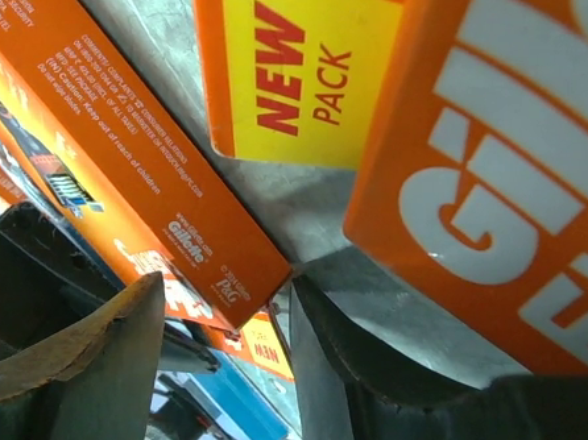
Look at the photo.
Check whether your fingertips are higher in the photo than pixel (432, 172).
no
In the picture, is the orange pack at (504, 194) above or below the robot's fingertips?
above
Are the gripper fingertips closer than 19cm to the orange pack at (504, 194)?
yes
